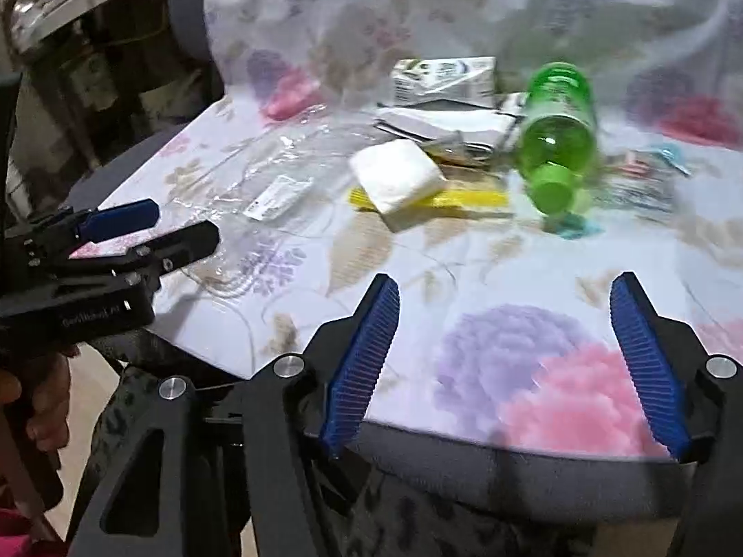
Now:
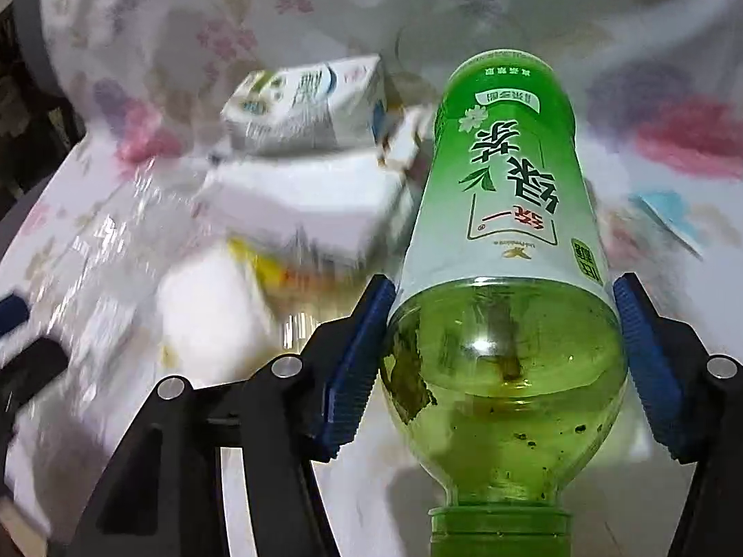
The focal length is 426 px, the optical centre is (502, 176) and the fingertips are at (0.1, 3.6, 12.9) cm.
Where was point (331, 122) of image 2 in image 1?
[468, 86]
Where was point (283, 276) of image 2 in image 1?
[440, 162]
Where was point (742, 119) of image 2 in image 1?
[730, 111]
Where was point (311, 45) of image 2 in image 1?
[449, 44]
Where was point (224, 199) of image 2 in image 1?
[397, 121]
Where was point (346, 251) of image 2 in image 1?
[485, 146]
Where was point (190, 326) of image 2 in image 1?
[383, 175]
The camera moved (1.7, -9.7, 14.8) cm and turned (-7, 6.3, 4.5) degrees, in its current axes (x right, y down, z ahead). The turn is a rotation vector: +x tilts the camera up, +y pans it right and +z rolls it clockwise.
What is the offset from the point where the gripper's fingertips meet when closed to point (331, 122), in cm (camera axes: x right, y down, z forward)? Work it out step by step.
In image 1: (468, 86)
Lens distortion: small
Without the rotation = (468, 86) rotated by (7, -6.3, -4.5) degrees = (409, 33)
Parallax in y = 33 − 122 = -89 px
Pixels from centre = 33 − 176 = -143 px
Depth = (focal length × move down − pixels from centre × move ahead) / parallax = (426 × (-9.7) − (-143) × 14.8) / (-89) = (-4132.2 − (-2116.4)) / (-89) = -2015.8 / (-89) = 22.6 cm
Right of the camera ≈ -9.6 cm
Down from the camera ≈ -3.1 cm
Offset = (right, down, depth) − fingertips = (-9.6, -3.1, 22.6) − (0.1, 3.6, 12.9) = (-9.7, -6.7, 9.7) cm
Would the fingertips close on that exact spot? no
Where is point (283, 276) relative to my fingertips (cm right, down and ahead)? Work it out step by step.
In image 1: (440, 162)
Lens distortion: too large to triangulate
Depth by eye ≈ 18.7 cm
Right of the camera ≈ -10.8 cm
Down from the camera ≈ 5.0 cm
Offset = (right, down, depth) − fingertips = (-10.8, 5.0, 18.7) − (0.1, 3.6, 12.9) = (-10.9, 1.4, 5.8) cm
Would the fingertips close on that exact spot? no
